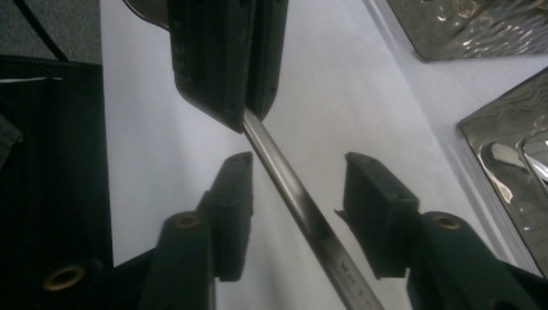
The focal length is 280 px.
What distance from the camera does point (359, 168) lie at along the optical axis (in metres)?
0.085

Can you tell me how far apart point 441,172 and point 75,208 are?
0.242m

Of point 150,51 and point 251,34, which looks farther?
point 150,51

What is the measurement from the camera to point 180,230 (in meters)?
0.064

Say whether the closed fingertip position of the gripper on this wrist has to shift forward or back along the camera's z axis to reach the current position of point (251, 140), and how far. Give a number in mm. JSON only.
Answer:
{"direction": "back", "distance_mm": 18}

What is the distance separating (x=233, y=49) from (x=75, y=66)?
0.278 m

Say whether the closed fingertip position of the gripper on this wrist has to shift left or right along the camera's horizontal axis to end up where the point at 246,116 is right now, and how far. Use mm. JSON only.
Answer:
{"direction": "left", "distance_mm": 18}

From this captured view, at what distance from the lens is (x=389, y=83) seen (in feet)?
0.728

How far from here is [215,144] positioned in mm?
161

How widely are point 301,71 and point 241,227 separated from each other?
0.153 m

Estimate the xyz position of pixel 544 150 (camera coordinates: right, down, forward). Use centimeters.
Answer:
(16.5, -0.3, 17.0)

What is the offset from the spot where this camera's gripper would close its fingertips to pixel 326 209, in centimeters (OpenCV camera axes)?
(2.2, 2.5, 5.1)

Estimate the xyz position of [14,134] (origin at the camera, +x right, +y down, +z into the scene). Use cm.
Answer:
(-16.3, -1.3, 17.6)

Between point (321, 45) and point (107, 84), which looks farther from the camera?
point (321, 45)

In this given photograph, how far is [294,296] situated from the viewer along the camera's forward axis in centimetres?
13.9

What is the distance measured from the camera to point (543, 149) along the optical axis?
17.1 cm

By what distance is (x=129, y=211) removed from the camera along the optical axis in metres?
0.135

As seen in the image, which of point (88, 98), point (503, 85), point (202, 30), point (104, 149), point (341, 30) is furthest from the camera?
point (503, 85)

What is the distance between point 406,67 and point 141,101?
0.206 m

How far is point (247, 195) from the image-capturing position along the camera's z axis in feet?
0.274

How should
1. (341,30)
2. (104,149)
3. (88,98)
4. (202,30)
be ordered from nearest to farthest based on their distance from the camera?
(202,30) → (104,149) → (88,98) → (341,30)

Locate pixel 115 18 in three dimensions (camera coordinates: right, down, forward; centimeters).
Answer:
(-10.0, -8.7, 17.7)

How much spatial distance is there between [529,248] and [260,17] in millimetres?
229

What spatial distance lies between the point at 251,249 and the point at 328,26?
0.186m

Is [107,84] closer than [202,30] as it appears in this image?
No

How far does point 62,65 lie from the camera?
273 mm

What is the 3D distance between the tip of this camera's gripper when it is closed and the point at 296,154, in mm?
61
